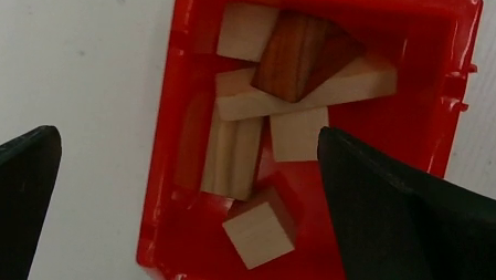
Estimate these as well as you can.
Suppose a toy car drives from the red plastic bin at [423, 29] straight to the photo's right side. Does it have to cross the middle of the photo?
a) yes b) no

b

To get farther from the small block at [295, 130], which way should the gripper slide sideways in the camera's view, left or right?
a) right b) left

b

